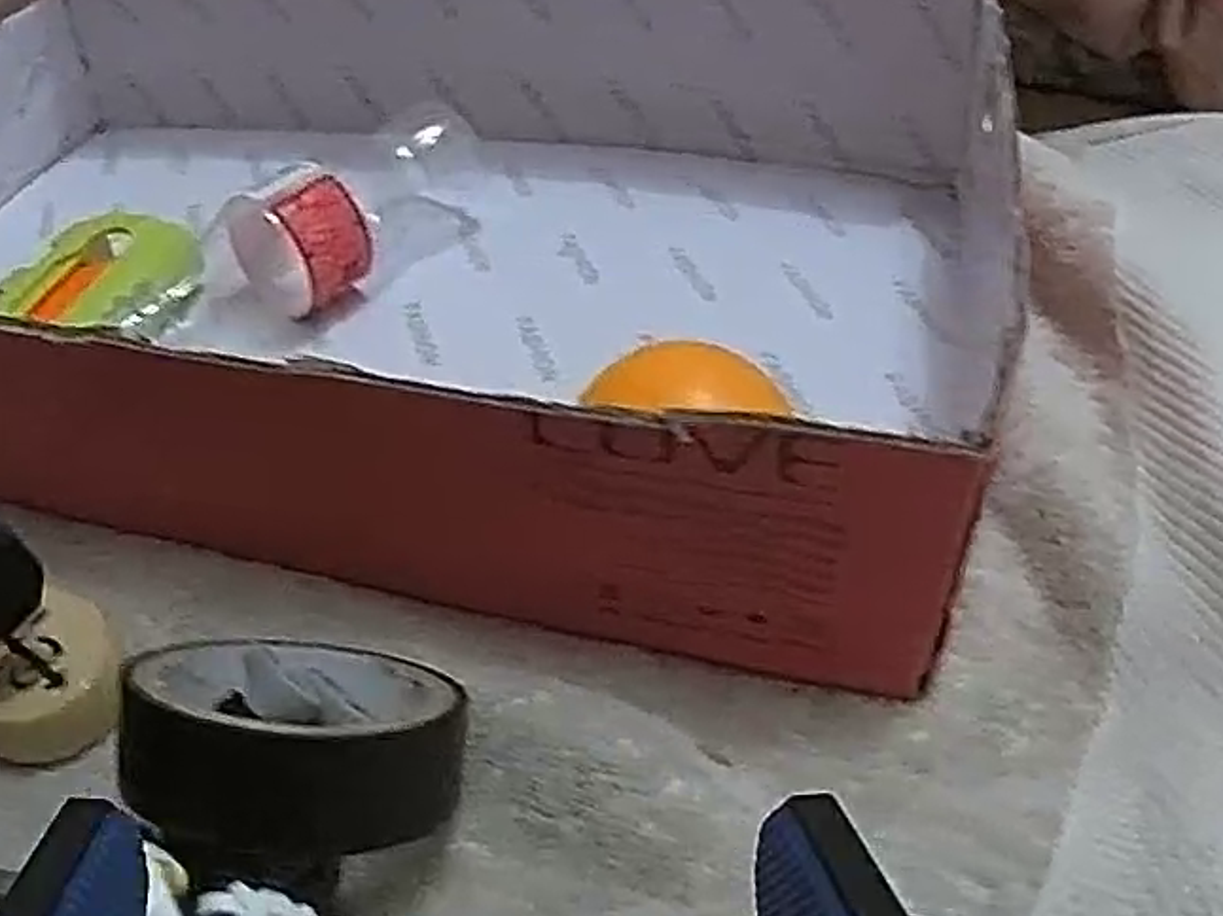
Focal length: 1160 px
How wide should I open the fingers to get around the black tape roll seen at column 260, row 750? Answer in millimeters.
approximately 45 mm
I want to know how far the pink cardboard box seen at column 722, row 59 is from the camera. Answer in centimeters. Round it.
approximately 28 cm
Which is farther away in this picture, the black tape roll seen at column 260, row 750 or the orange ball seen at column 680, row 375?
the orange ball
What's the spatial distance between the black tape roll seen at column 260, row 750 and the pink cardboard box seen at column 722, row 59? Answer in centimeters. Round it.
approximately 22 cm
